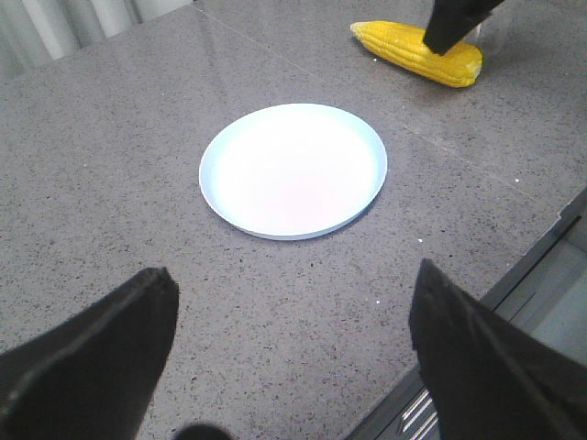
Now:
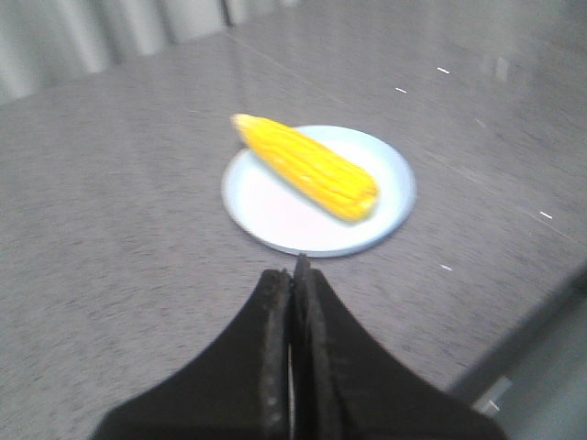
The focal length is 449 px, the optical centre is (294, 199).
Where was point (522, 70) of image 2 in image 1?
[497, 30]
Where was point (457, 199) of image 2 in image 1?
[431, 171]
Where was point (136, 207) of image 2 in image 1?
[109, 200]
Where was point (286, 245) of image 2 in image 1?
[261, 230]
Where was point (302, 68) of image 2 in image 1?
[273, 41]
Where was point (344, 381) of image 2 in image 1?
on the gripper
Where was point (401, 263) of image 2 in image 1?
[376, 241]
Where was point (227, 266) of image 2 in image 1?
[203, 255]
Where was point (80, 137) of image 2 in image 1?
[49, 130]
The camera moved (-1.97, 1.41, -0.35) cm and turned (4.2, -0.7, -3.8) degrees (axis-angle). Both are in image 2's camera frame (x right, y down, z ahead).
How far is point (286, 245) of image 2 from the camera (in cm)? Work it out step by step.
Match in image 1: (261, 230)
Lens distortion: small
Without the rotation = (261, 230) rotated by (-4.2, 0.7, 3.8) degrees = (263, 261)
Disparity in x = 263 - 286 = -23 px
Pixels from centre = 263 - 294 = -31 px
Depth = (focal length * move right - pixels from centre * move ahead) / disparity = (449 * (-1.97) - (-31) * (-0.35)) / (-23) = (-884.53 - 10.85) / (-23) = -895.38 / (-23) = 38.9 cm
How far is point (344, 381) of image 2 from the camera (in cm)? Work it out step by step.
Match in image 1: it moves with the camera, so can't triangulate
Depth ≈ 6.9 cm
